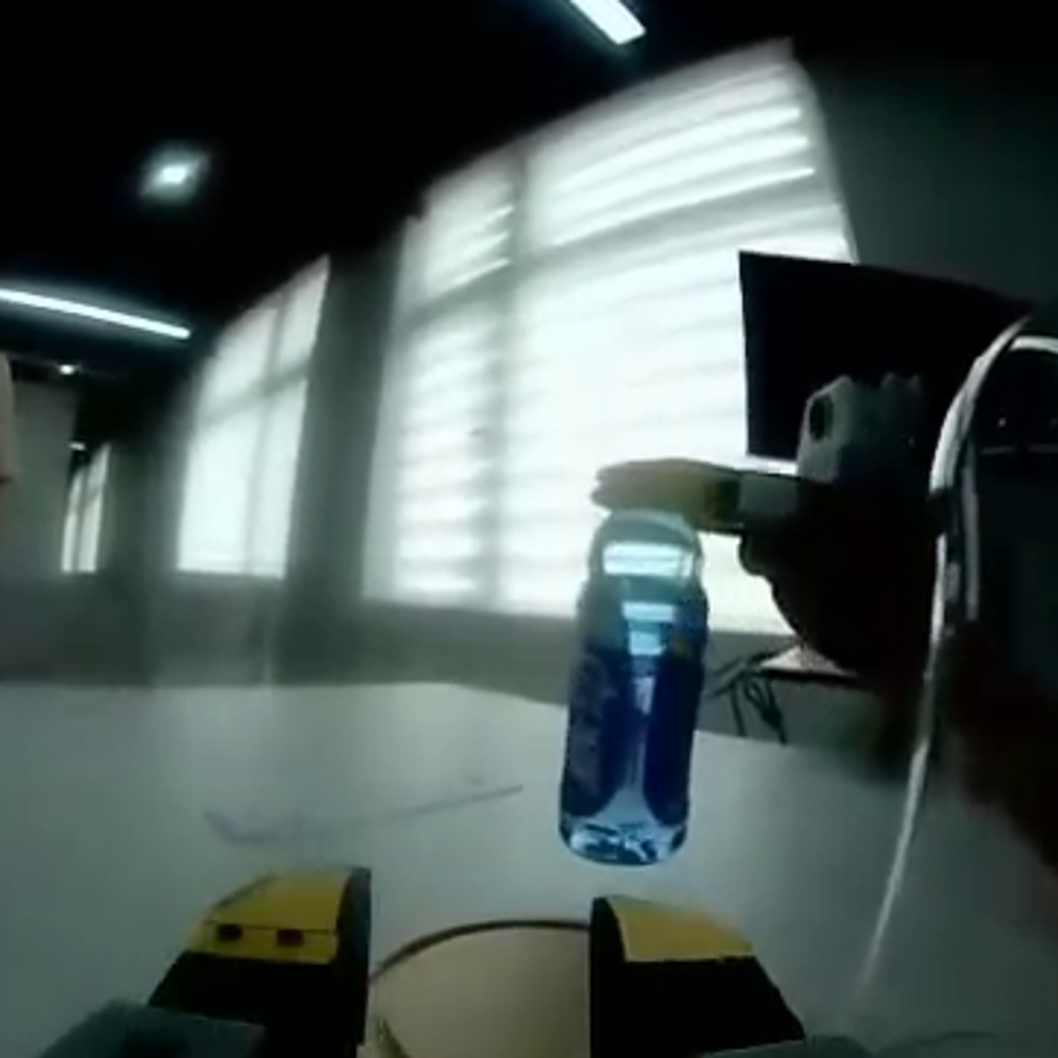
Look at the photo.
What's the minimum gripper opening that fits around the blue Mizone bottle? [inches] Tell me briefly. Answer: Close to 2.5 inches.
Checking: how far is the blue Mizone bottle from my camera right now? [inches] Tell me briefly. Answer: The camera is 11.2 inches from the blue Mizone bottle.
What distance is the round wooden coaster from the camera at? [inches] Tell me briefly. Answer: That's 7.3 inches.
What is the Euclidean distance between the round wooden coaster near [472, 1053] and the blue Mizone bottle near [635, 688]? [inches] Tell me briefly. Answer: It comes to 7.0 inches.
